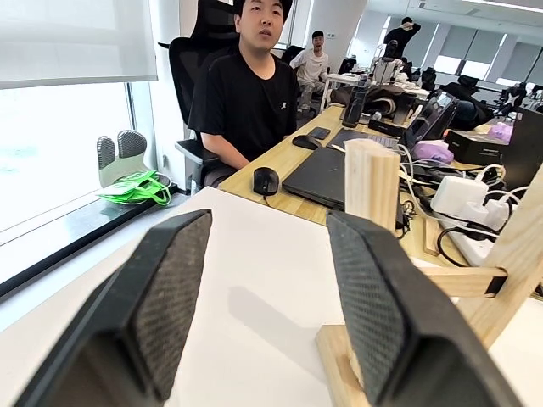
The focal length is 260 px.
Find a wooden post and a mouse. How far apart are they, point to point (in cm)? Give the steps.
Wooden post: at (379, 190), depth ≈ 15.7 cm
Mouse: at (265, 178), depth ≈ 56.9 cm
Difference across the image ≈ 9.7 cm
Depth difference = 56.9 - 15.7 = 41.2 cm
Distance = sqrt(difference across the image^2 + depth difference^2) = sqrt(9.7^2 + 41.2^2) = 42.3 cm
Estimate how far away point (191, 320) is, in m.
0.082
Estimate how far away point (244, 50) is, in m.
0.954
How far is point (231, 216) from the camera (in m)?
0.467
